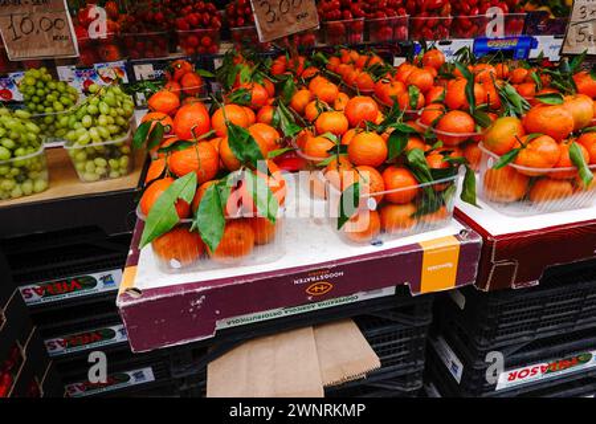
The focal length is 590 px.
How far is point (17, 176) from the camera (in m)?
1.093
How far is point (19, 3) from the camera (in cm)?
125.6
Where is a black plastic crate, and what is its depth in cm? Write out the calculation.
Position in the image: (372, 318)
Opposite edges: (168, 353), (431, 318)
Span in the image = √((431 − 168)² + (353 − 318)²) = 265 px
Actual span ≈ 44.1 cm
Depth = focal length × actual span / span in the image = 590 × 44.1 / 265 = 98.2 cm
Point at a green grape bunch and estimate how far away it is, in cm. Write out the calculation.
Position in the image: (99, 134)
Opposite edges: (96, 180), (105, 86)
Span in the image = √((105 − 96)² + (180 − 86)²) = 94 px
Actual span ≈ 18.0 cm
Depth = focal length × actual span / span in the image = 590 × 18.0 / 94 = 113.0 cm
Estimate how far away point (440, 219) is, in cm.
93.4
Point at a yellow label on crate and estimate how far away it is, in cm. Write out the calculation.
Position in the image: (439, 264)
Opposite edges: (432, 290), (448, 236)
Span in the image = √((448 − 432)² + (290 − 236)²) = 56 px
Actual span ≈ 8.7 cm
Depth = focal length × actual span / span in the image = 590 × 8.7 / 56 = 91.7 cm
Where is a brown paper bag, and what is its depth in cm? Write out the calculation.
Position in the image: (268, 369)
Opposite edges: (207, 379), (318, 361)
Span in the image = √((318 − 207)² + (379 − 361)²) = 112 px
Actual span ≈ 17.1 cm
Depth = focal length × actual span / span in the image = 590 × 17.1 / 112 = 90.1 cm
